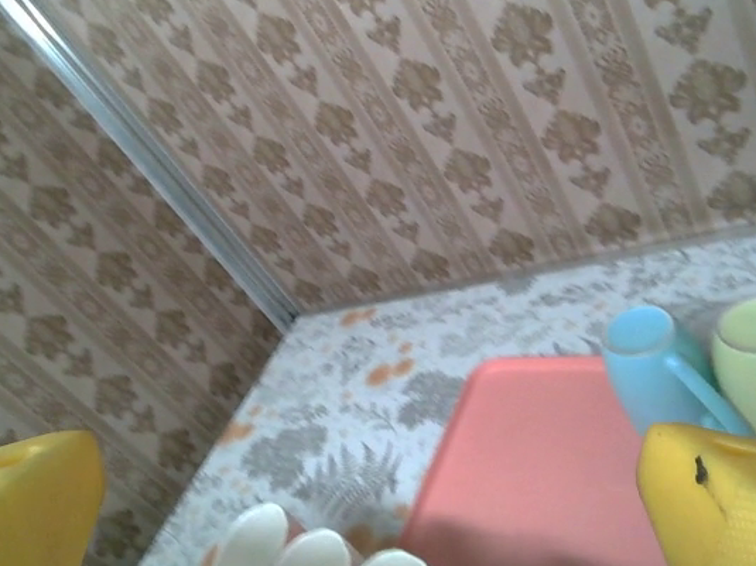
Question: lateral offset of the mug near (x=659, y=370) from the gripper fingers? Measure in cm.
Answer: right: 22.8

Question: What forward advance puts the fingertips level with the mug near (x=659, y=370)? Measure in cm. Leave out the unit.
Answer: 26.8

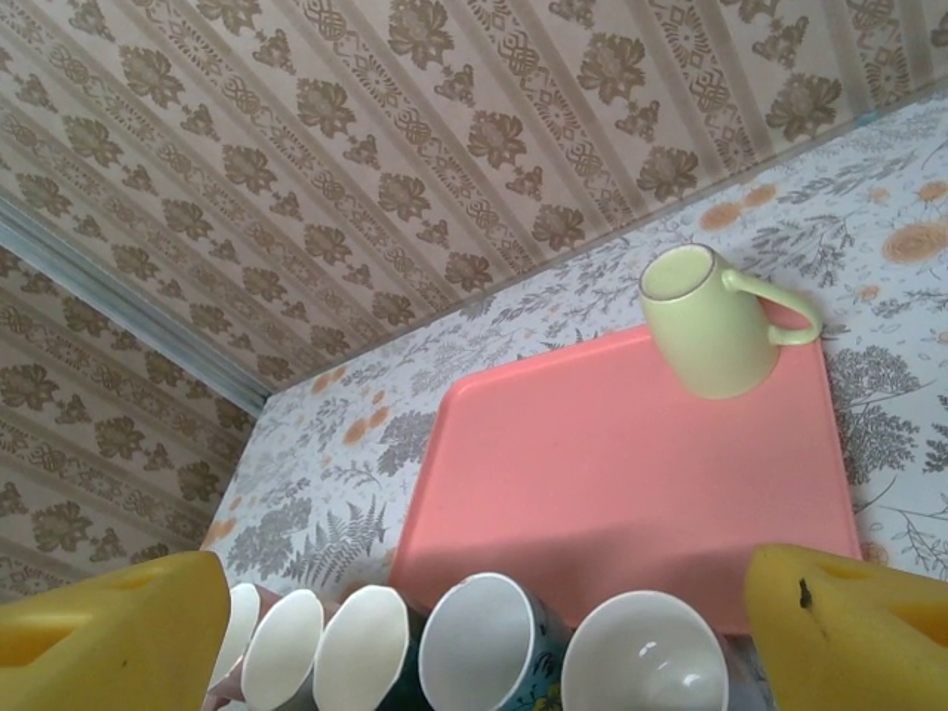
Question: lateral offset of the tray near (x=578, y=477) from the gripper fingers? Measure in cm.
Answer: right: 8.6

Question: What forward advance puts the fingertips level with the mug near (x=716, y=336)? Measure in cm. Leave out the unit.
Answer: 30.0

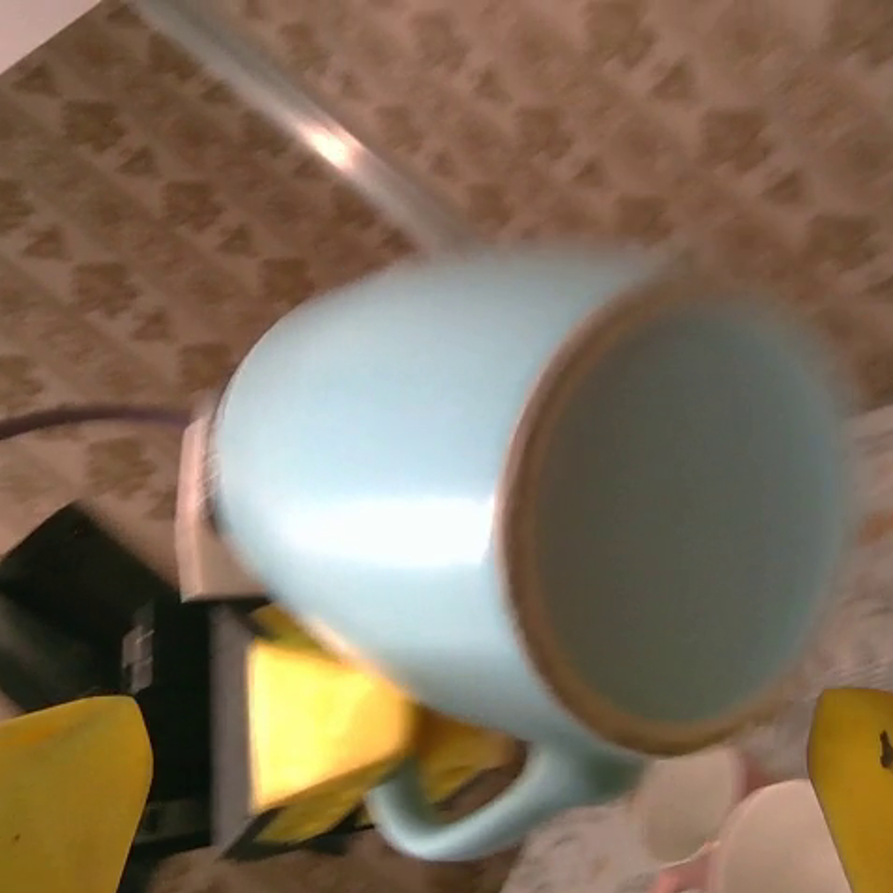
Question: lateral offset of the mug near (x=536, y=478) from the gripper fingers? Measure in cm.
Answer: right: 0.6

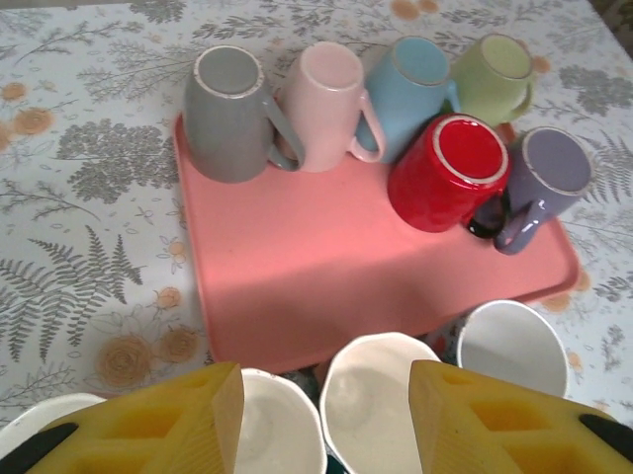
Question: lateral offset of the glossy red ceramic mug near (x=453, y=168) from the gripper fingers? Measure in cm.
Answer: right: 10.8

